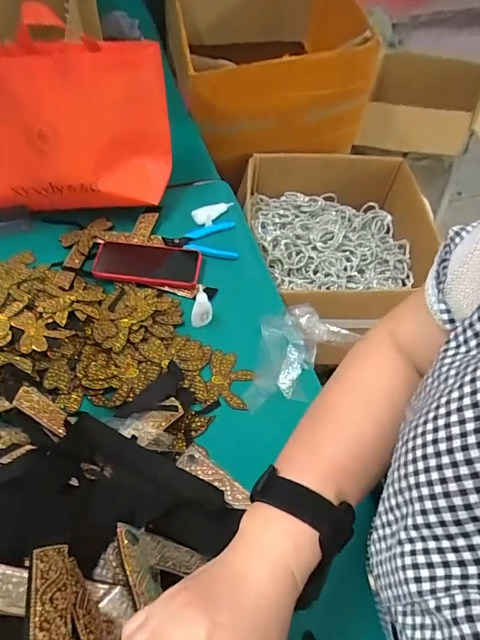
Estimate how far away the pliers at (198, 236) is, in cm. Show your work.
Edge pixels: (164, 239), (238, 258)
Physical size parallel to the image plane: about 12.8 cm
Apparent size = sqrt((238 - 164)^2 + (258 - 239)^2) = 76 px
Focal length: about 430 px
Depth = focal length * physical size / apparent size = 430 * 12.8 / 76 = 72.4 cm
